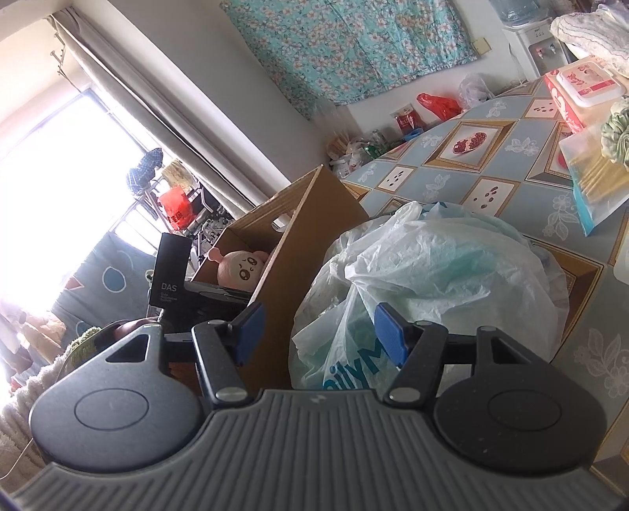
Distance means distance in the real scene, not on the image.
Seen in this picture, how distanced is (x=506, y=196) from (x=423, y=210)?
13.9 centimetres

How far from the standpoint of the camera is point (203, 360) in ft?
0.232

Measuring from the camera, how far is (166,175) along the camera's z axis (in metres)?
2.737

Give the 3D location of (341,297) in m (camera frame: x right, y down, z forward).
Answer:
(0.019, 0.047, 0.250)

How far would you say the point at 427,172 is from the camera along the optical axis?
1.511 ft

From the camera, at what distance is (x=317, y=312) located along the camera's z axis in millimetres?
260

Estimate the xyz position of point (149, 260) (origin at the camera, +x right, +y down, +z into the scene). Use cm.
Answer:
(-167.7, 17.3, 254.9)

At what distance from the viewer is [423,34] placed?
137.9cm

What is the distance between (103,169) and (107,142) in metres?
0.332

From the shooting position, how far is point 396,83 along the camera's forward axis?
169.3 cm

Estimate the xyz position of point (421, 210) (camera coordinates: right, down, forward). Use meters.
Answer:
(0.094, -0.030, 0.258)

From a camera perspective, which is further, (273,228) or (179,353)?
(273,228)

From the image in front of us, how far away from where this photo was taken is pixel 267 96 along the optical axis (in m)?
1.853

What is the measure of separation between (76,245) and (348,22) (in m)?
2.984

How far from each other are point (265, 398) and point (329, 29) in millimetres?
2059

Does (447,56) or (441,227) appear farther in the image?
(447,56)

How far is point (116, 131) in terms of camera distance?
2534 mm

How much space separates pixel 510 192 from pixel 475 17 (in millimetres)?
1713

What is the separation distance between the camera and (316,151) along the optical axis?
206.4 centimetres

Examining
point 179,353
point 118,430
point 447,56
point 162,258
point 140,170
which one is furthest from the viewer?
point 140,170

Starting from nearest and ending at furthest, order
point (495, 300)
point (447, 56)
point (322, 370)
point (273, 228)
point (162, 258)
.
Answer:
point (495, 300)
point (322, 370)
point (162, 258)
point (273, 228)
point (447, 56)

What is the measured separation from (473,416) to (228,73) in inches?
81.78

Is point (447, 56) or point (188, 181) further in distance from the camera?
point (188, 181)
